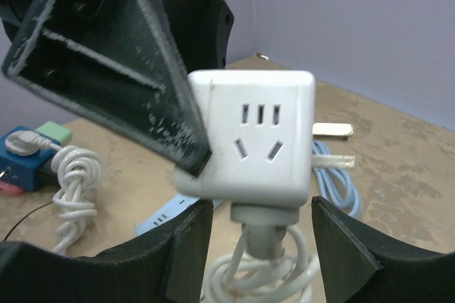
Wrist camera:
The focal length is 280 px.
Q1. Give the lateral move that would center the gripper on the blue plug seen at column 16, row 167. [millimetres] Roughly is fine.
A1. 336 left

Q2. Along the approach axis, how far is the blue plug seen at column 16, row 167 ahead of the jaws in millimetres? Roughly is fine. Just the number.
A2. 158

